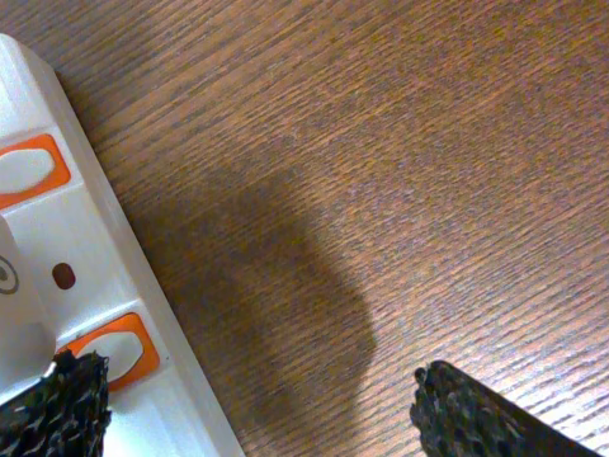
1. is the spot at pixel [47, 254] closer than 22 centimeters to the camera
yes
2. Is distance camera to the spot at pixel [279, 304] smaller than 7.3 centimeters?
no
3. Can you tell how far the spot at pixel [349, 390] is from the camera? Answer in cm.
12.0 centimeters
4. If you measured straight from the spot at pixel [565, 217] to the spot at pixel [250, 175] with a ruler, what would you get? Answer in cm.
9.1 centimeters
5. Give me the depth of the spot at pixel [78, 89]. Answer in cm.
13.0 centimeters
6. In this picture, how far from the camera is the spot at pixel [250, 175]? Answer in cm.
12.6 centimeters
